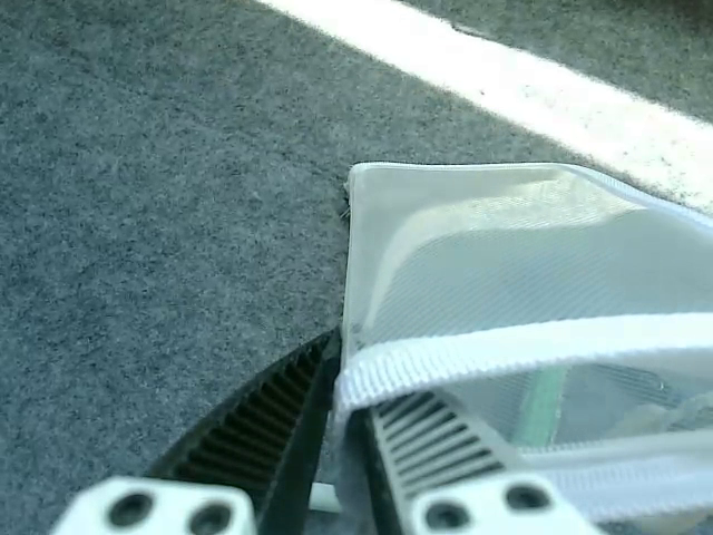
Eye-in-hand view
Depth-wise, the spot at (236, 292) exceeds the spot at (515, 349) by 17 centimetres.
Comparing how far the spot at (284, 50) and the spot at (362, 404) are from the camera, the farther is the spot at (284, 50).
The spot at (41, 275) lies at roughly 28 centimetres from the camera.
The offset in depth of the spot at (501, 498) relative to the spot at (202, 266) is -21 centimetres.
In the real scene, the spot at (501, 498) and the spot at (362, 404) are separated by 4 centimetres, point to point.
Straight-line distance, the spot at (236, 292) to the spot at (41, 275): 11 centimetres.
